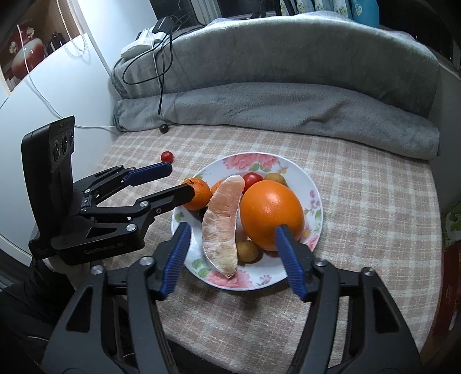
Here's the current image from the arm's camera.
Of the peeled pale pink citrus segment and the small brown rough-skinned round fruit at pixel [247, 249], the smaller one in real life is the small brown rough-skinned round fruit.
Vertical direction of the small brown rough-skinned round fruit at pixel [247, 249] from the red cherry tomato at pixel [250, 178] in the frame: down
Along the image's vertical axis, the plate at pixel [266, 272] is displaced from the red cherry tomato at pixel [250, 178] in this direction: down.
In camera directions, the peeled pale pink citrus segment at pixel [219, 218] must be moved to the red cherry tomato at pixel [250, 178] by 3.6 cm right, 4.3 cm up and 3.6 cm forward.
